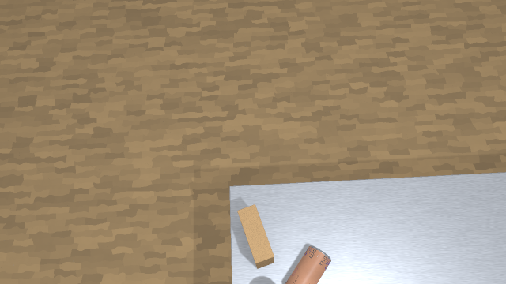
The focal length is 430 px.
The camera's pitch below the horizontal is 69 deg.
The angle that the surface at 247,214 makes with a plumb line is 90 deg.
